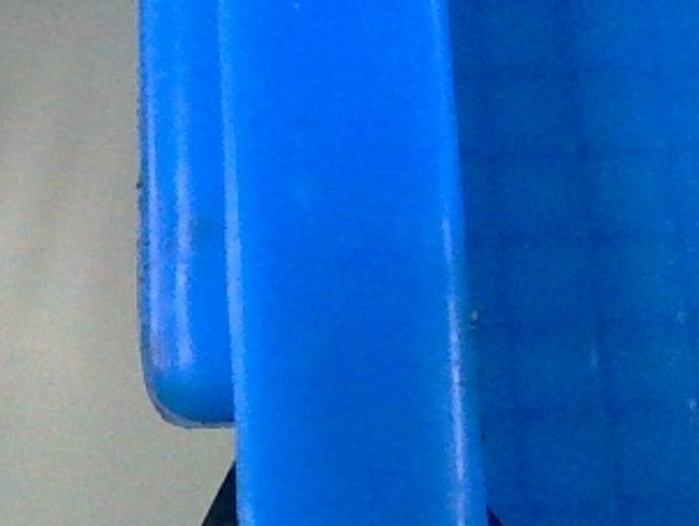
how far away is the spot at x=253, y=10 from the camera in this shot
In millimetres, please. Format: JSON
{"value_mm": 65}
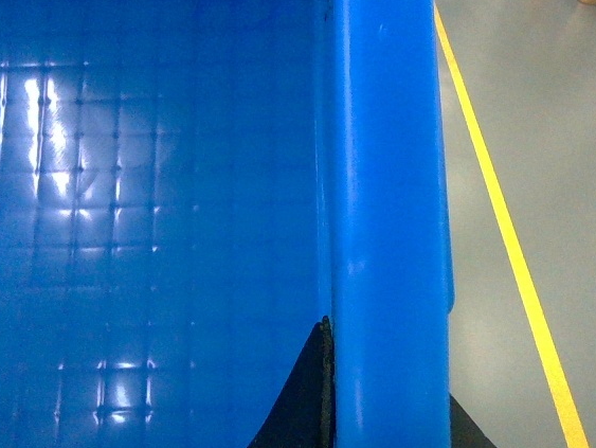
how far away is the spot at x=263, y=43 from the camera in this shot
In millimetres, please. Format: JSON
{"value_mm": 235}
